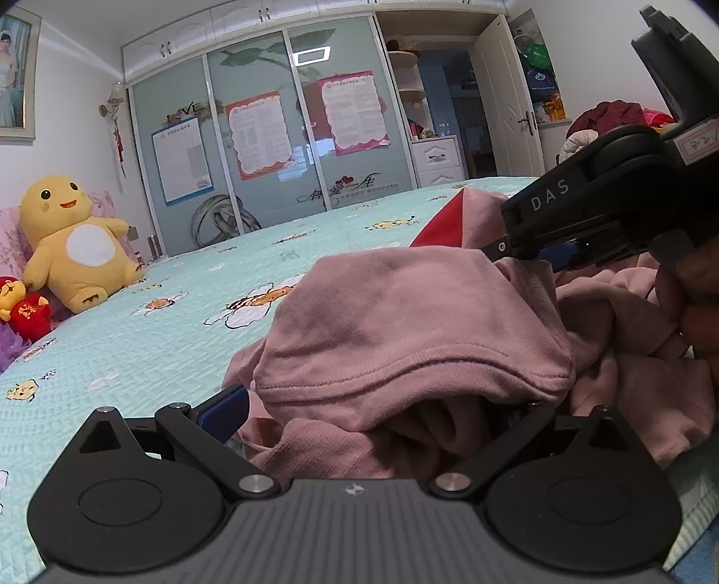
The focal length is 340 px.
Find the real distance, not the image one, between the spot at (122, 258) and the spot at (77, 336).
(A) 37.9 centimetres
(B) 122.3 centimetres
(C) 68.1 centimetres

C

The spot at (147, 312) and the spot at (227, 34): how much farther off is the second one?
(A) 63.7 centimetres
(B) 122.5 centimetres
(C) 235.5 centimetres

B

What is the distance between the camera and the spot at (161, 507)?
(A) 13.5 centimetres
(B) 8.1 centimetres
(C) 4.9 centimetres
(D) 22.4 centimetres

C

Which of the spot at (378, 19) and the spot at (122, 258) is at the front, depth-wise?
(A) the spot at (378, 19)
(B) the spot at (122, 258)

B

what is distance of the spot at (142, 83) to the camera
(A) 331.9 centimetres
(B) 101.8 centimetres
(C) 56.4 centimetres
(D) 183.8 centimetres

D

